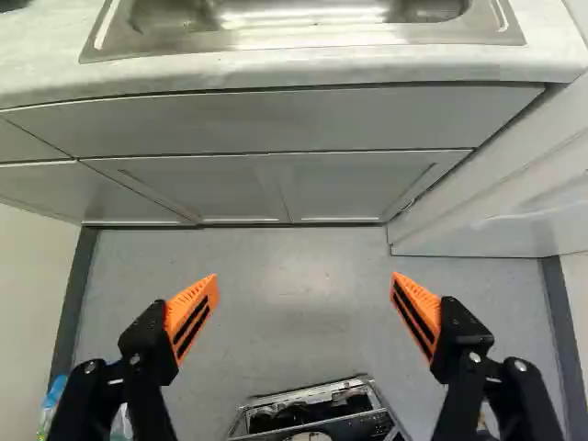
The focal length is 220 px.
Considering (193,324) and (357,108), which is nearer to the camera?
(193,324)

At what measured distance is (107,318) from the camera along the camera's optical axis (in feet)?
3.26

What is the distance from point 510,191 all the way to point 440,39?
307 mm

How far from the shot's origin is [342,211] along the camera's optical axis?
34.85 inches

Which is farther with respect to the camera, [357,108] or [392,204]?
[392,204]

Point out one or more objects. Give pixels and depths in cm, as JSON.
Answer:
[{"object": "flat grey cabinet fronts", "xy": [276, 184], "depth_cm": 64.2}]

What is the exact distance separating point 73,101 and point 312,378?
110.3 centimetres

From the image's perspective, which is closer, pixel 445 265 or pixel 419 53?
pixel 419 53

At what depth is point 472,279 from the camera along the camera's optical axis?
103.0 centimetres

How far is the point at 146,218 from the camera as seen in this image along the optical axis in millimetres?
959

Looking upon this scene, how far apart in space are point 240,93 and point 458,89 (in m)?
0.32

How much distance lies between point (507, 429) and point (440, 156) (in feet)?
1.73

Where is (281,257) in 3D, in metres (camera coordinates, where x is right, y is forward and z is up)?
(-0.103, 1.055, -0.134)

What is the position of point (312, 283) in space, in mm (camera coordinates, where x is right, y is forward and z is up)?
(45, 1026, -250)

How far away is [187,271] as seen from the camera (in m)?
1.04

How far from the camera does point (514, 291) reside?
1014 mm

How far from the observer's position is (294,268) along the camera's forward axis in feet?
3.42

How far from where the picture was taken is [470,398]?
88 mm
